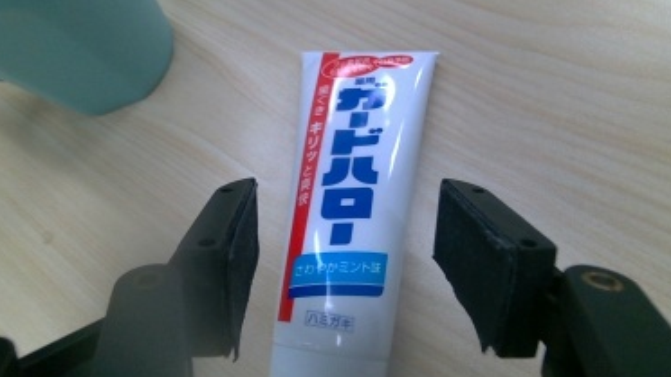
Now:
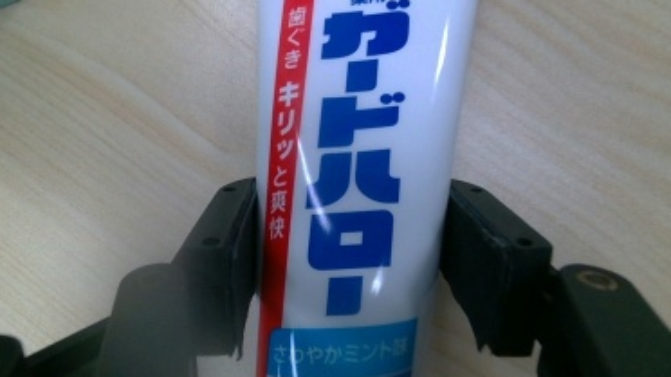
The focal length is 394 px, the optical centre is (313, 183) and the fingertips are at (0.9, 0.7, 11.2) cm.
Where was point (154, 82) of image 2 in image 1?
[223, 141]
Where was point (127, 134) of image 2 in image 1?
[203, 173]
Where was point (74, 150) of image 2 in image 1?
[167, 184]
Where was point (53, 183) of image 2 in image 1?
[148, 206]
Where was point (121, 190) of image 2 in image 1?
[196, 209]
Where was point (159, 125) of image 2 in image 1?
[225, 166]
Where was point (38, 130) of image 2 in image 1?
[144, 173]
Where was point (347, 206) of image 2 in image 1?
[346, 184]
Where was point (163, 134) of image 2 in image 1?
[227, 172]
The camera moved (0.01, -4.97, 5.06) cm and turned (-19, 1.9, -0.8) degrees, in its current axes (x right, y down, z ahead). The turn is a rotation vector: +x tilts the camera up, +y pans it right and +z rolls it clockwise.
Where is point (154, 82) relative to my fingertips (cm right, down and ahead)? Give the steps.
Same point in image 1: (223, 141)
Lens distortion: small
Without the rotation = (223, 141) rotated by (19, -1.9, 0.8) degrees = (201, -4)
Parallax in y = -4 - 82 = -86 px
Pixels from centre = -4 - 183 = -187 px
Depth = (focal length × move down - pixels from centre × move ahead) / parallax = (394 × (-4.97) - (-187) × 5.06) / (-86) = (-1958.18 - (-946.22)) / (-86) = -1011.96 / (-86) = 11.8 cm
Right of the camera = (x - centre x) × depth / focal length = (154 - 313) × 11.8 / 394 = -4.8 cm
Down from the camera = (y - centre y) × depth / focal length = (82 - 183) × 11.8 / 394 = -3.0 cm
From the fingertips = (right, down, depth) - fingertips = (-4.8, -3.0, 11.8) - (0.9, 0.7, 11.2) = (-5.7, -3.7, 0.6) cm
Between the fingers? no
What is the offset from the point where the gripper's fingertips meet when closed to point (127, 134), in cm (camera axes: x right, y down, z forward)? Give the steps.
Same point in image 1: (203, 173)
Lens distortion: small
Without the rotation = (203, 173) rotated by (19, -1.9, 0.8) degrees = (182, 33)
Parallax in y = 33 - 134 = -101 px
Pixels from centre = 33 - 183 = -150 px
Depth = (focal length × move down - pixels from centre × move ahead) / parallax = (394 × (-4.97) - (-150) × 5.06) / (-101) = (-1958.18 - (-759)) / (-101) = -1199.18 / (-101) = 11.9 cm
Right of the camera = (x - centre x) × depth / focal length = (127 - 313) × 11.9 / 394 = -5.6 cm
Down from the camera = (y - centre y) × depth / focal length = (134 - 183) × 11.9 / 394 = -1.5 cm
From the fingertips = (right, down, depth) - fingertips = (-5.6, -1.5, 11.9) - (0.9, 0.7, 11.2) = (-6.5, -2.2, 0.7) cm
Between the fingers? no
